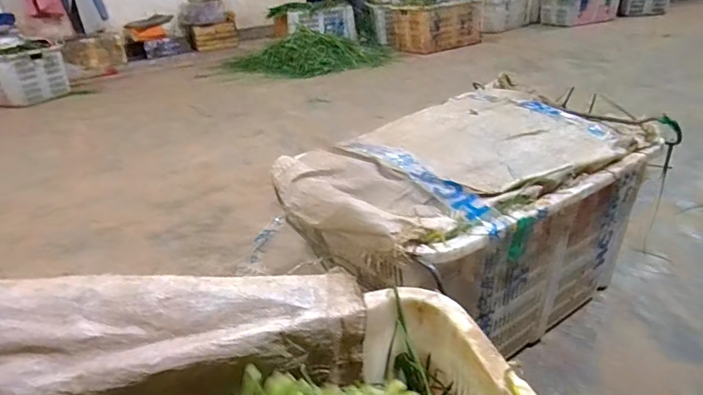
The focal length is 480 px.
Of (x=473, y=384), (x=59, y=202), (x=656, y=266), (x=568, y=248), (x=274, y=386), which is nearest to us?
(x=274, y=386)

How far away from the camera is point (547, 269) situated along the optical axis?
2.796ft

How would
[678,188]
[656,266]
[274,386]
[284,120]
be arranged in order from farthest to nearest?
[284,120] → [678,188] → [656,266] → [274,386]

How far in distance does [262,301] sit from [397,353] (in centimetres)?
18.2

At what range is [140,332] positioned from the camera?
1.740 feet

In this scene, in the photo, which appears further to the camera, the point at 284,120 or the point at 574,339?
the point at 284,120

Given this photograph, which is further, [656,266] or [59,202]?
[59,202]

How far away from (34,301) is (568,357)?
881 millimetres

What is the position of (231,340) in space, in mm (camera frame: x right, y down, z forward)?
(-135, 160, 536)

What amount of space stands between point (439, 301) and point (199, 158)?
69.02 inches

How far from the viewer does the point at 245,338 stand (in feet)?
1.762

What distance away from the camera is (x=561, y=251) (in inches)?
33.68

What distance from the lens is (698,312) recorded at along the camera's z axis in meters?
0.976

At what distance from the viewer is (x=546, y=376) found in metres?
0.876

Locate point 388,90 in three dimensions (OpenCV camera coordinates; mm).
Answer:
(218, -625, 2787)

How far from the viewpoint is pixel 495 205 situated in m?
0.716

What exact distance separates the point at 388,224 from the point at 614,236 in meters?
0.597

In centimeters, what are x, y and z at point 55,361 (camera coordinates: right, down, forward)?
(-31.5, 17.5, 50.9)

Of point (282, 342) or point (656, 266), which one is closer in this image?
point (282, 342)

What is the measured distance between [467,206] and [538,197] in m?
0.132

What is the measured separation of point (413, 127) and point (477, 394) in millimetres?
622

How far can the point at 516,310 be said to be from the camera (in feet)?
2.766

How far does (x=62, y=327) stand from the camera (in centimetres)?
51.6
